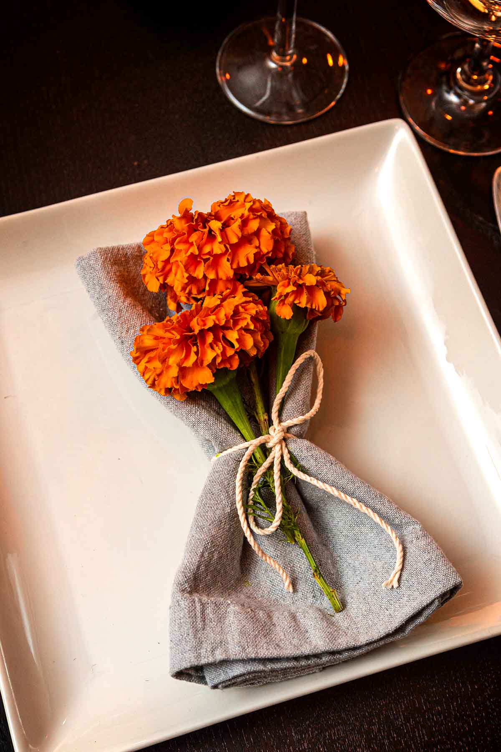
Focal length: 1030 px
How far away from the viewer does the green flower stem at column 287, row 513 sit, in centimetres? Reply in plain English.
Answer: 49.0 cm, roughly.
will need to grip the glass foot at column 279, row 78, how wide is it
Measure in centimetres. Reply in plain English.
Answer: Just about 6.6 cm.
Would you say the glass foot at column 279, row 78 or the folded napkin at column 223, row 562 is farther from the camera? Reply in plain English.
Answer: The glass foot, I'd say.
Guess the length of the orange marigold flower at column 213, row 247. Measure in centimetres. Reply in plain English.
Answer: Best guess, 7.1 cm.
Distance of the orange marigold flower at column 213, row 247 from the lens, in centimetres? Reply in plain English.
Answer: 47.3 cm.
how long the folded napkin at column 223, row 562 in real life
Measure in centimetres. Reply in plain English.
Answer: Roughly 22.1 cm at its longest.
